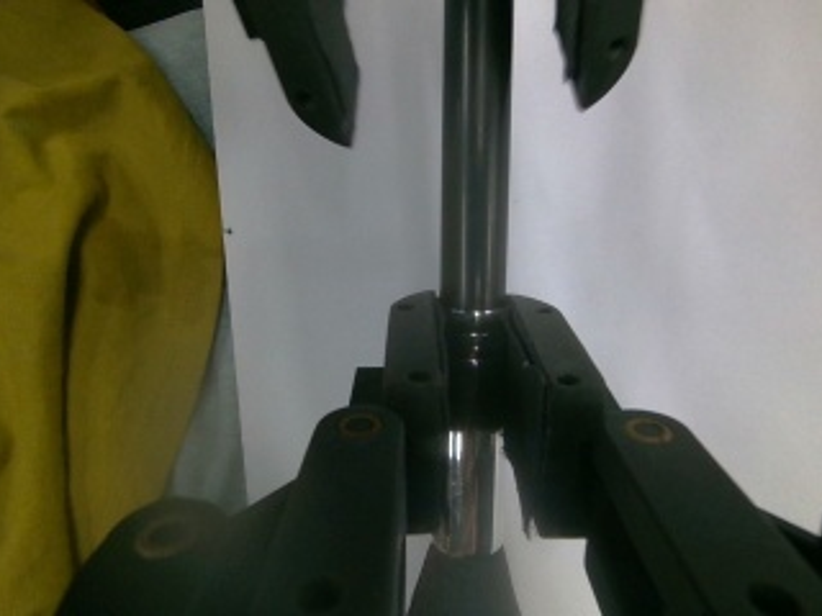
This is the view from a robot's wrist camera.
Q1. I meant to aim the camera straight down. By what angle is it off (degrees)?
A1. 10°

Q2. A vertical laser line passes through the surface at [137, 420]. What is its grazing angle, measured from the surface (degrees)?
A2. 68°

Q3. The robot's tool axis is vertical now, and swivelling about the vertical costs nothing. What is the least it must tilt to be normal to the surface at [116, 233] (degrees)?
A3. 49°

